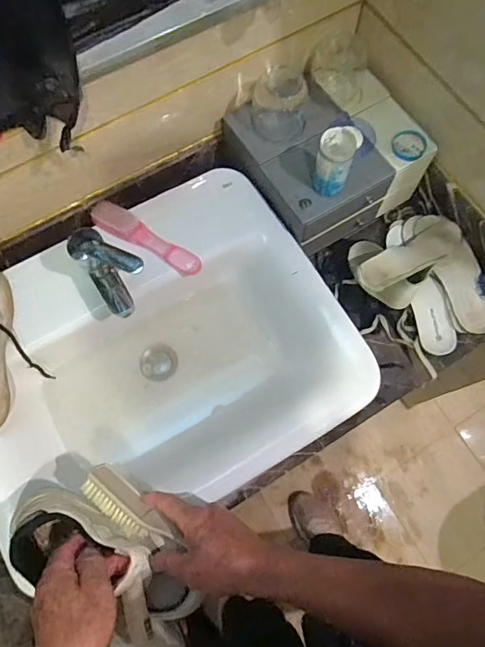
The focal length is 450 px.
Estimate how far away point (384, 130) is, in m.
0.71
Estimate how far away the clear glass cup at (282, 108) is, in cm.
67.7
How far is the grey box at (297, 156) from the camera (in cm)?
76.3
